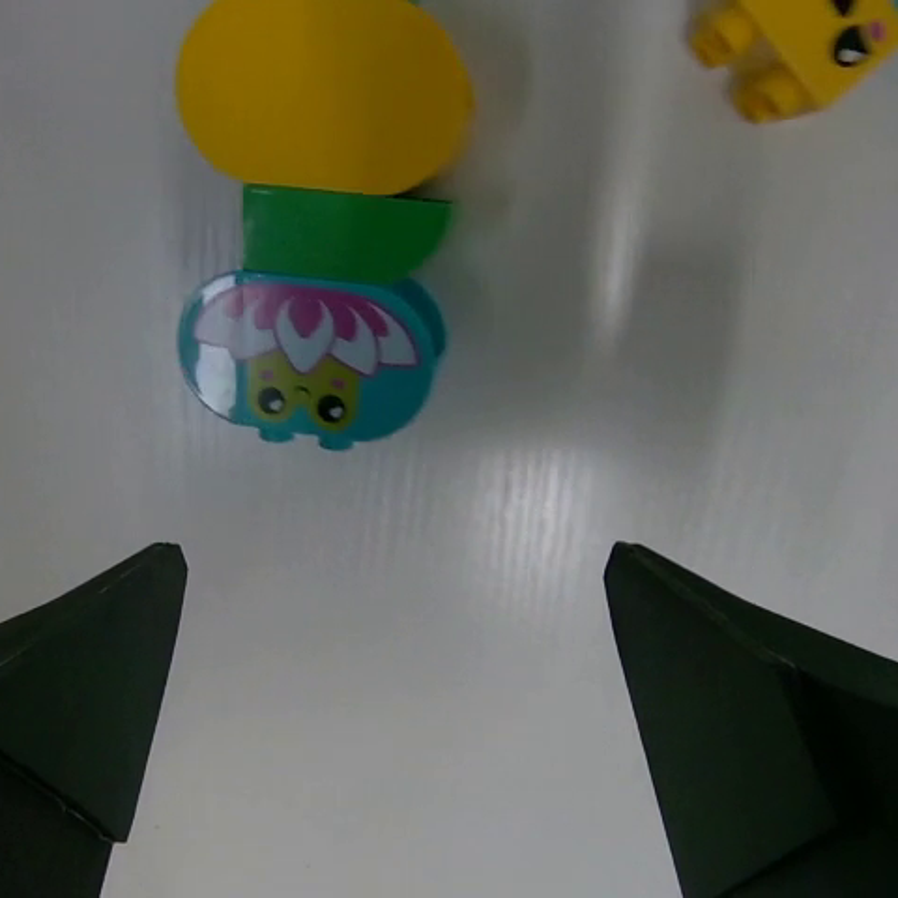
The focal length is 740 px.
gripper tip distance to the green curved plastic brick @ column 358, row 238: 0.073 metres.
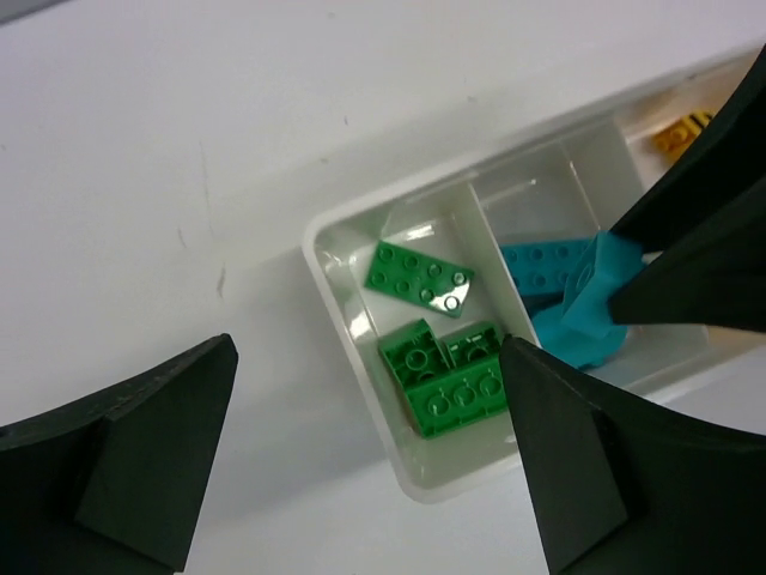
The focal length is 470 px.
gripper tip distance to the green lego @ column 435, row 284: 0.153 metres.
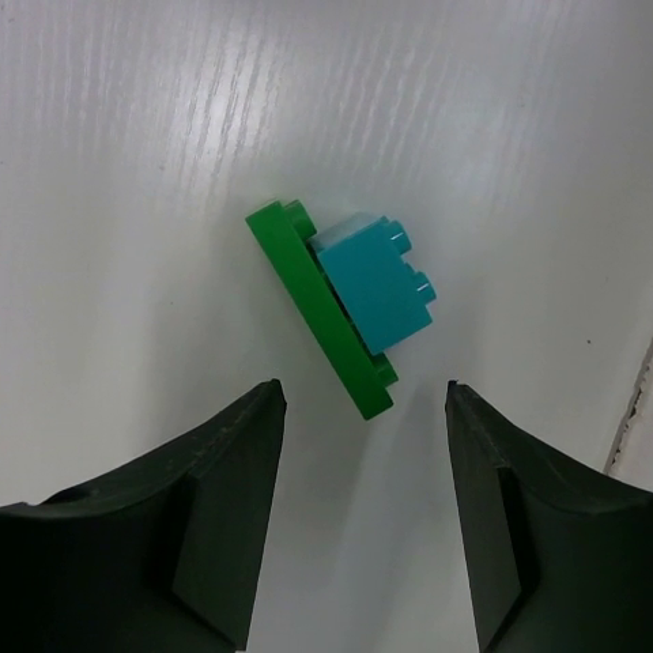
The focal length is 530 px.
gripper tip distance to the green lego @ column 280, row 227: 0.050 metres.
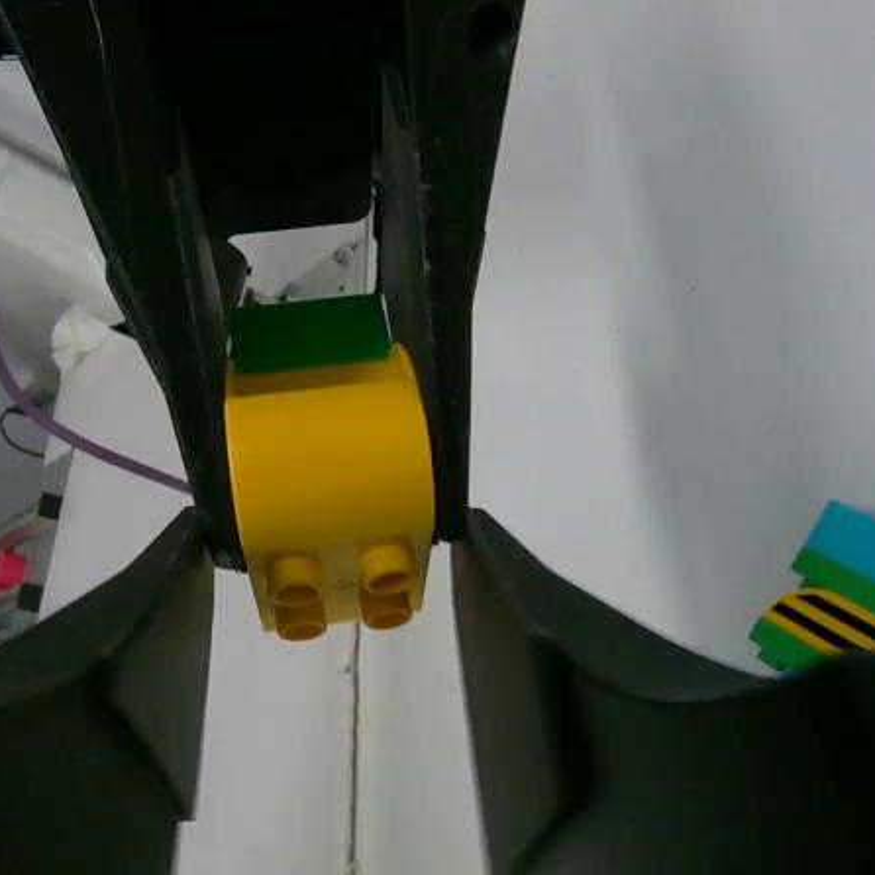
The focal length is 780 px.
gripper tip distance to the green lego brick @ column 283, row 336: 0.038 metres.
